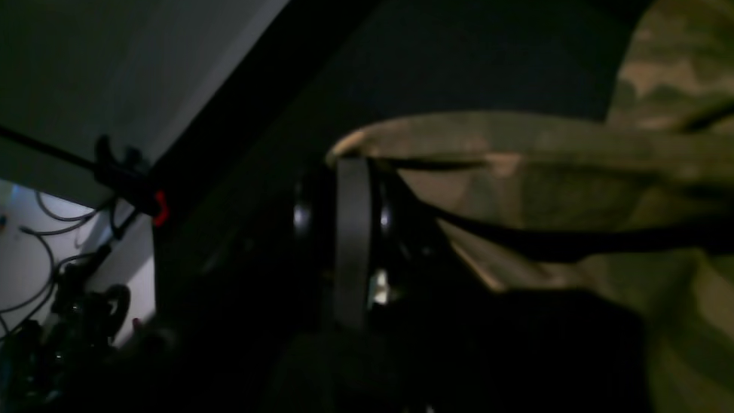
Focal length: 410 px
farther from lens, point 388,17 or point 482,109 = Point 388,17
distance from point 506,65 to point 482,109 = 3.0 cm
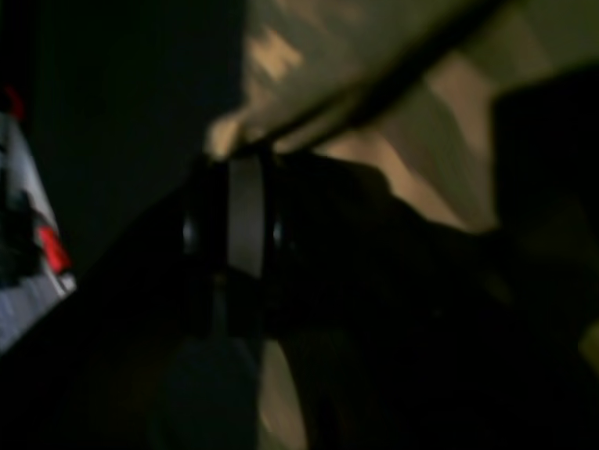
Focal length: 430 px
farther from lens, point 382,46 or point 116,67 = Point 116,67
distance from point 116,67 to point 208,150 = 12.7 cm
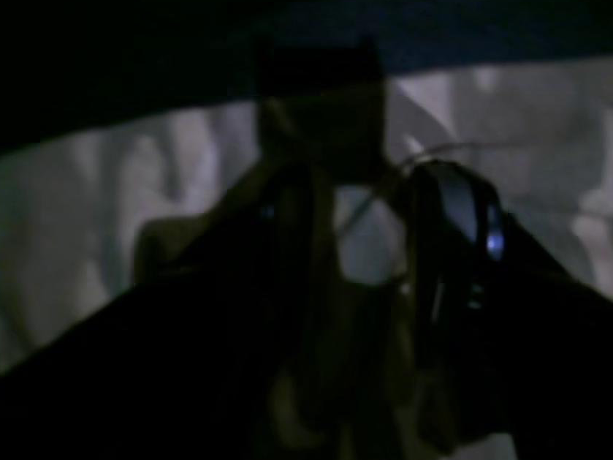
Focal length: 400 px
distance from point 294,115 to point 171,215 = 5.0 cm
